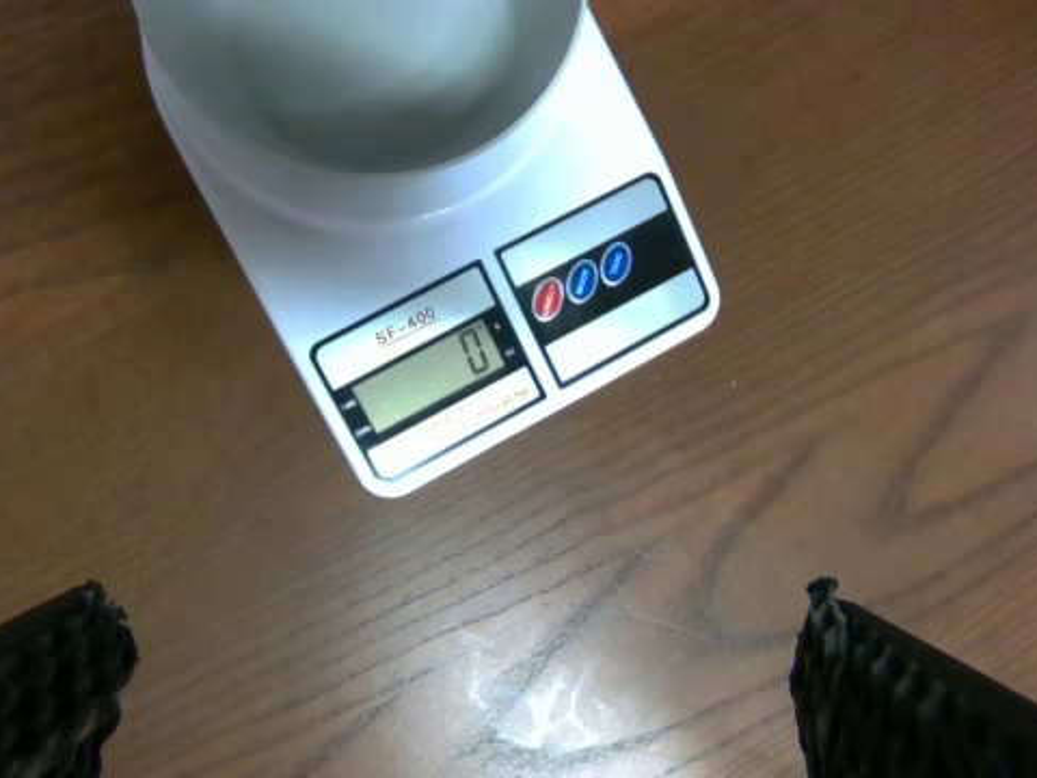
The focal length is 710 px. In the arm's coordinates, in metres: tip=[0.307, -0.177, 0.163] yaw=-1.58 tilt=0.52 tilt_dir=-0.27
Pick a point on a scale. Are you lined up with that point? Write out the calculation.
Scale: at (478, 282)
Where the gripper would land: (399, 498)
Offset right in the image ≈ 0.025 m
Offset up in the image ≈ 0.078 m
Image right, in the arm's axes = (cos(yaw), sin(yaw)) = (cos(-1.58), sin(-1.58)) = (-0.009, -1.000)
Image up, in the arm's axes = (-sin(yaw), cos(yaw)) = (1.000, -0.009)
Move = offset right × image right + offset up × image up = 0.025 × (-0.009, -1.000) + 0.078 × (1.000, -0.009) = (0.078, -0.026) m
Goal = tip + move = (0.307, -0.177) + (0.078, -0.026) = (0.385, -0.203) m
Length of the move = √(0.078² + (-0.026)²) = 0.082 m
Lined up (within 0.02 m)? 0.082 ≥ 0.02, so no
